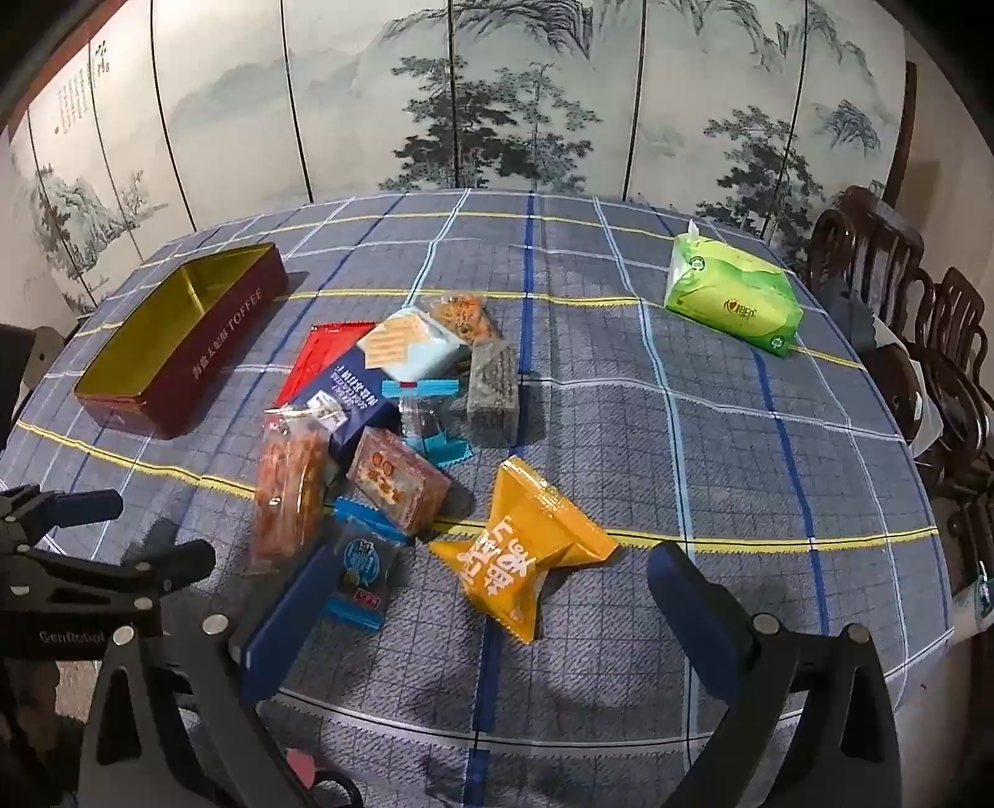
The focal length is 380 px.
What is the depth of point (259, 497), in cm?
17.9
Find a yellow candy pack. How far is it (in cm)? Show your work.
Location: (536, 531)
Endpoints: (472, 602), (565, 498)
Size in pixels = √((565 − 472)² + (602 − 498)²) = 140 px
Real size ≈ 6.4 cm
Distance from the camera = focal length × real size ÷ size in pixels = 380 × 6.4 ÷ 140 = 17.4 cm
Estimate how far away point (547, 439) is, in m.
0.23
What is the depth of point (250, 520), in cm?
19.1
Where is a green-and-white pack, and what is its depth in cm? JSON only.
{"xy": [722, 287], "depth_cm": 27.4}
